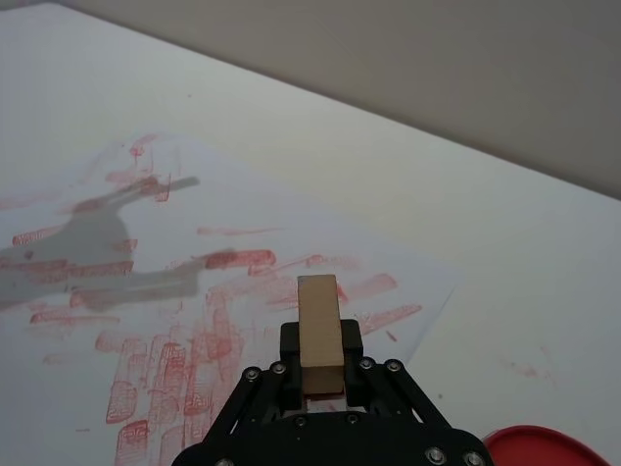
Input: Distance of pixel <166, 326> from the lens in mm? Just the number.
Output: 201
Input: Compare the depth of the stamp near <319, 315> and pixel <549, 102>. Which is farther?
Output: pixel <549, 102>
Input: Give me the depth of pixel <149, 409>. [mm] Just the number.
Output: 171
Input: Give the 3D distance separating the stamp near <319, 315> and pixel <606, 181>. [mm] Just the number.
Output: 268
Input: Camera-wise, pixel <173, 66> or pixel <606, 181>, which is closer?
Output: pixel <606, 181>
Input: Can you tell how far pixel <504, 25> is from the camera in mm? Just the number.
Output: 274
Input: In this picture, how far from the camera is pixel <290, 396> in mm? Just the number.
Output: 142
